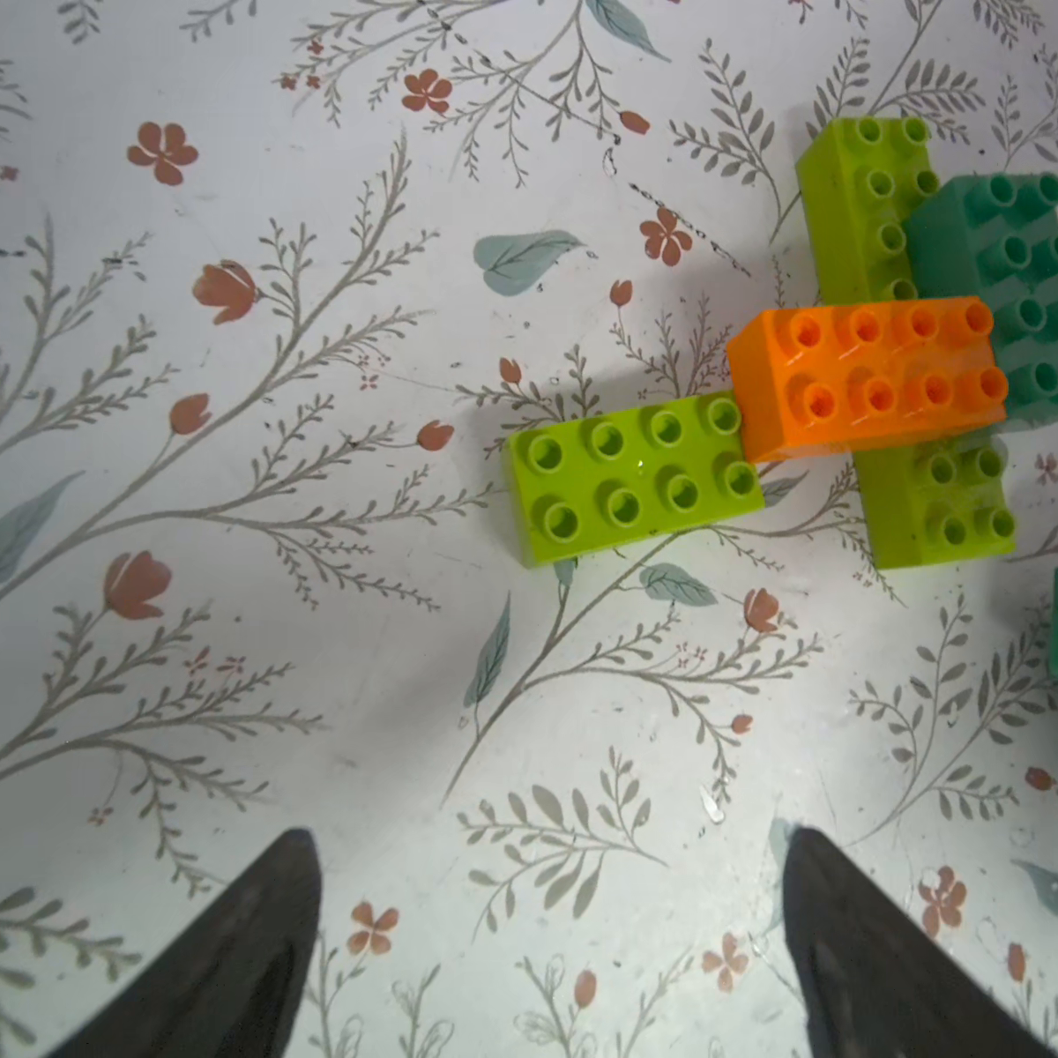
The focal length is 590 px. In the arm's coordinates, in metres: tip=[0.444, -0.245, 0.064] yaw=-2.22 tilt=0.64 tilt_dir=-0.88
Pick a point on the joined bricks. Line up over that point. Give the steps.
Joined bricks: pixel (862, 376)
Spot straight below the gripper: (522, 766)
Error right in the picture ≈ 0.085 m
Error up in the picture ≈ 0.095 m
Picture right, in the arm's axes = (cos(yaw), sin(yaw)) = (cos(-2.22), sin(-2.22)) = (-0.605, -0.797)
Picture up, in the arm's axes = (-sin(yaw), cos(yaw)) = (0.797, -0.605)
Move = error right × picture right + error up × picture up = 0.085 × (-0.605, -0.797) + 0.095 × (0.797, -0.605) = (0.024, -0.125) m
Goal = tip + move = (0.444, -0.245) + (0.024, -0.125) = (0.468, -0.370) m
Distance to move = √(0.024² + (-0.125)²) = 0.127 m
Lined up before the move (within 0.02 m)? 0.127 ≥ 0.02, so no
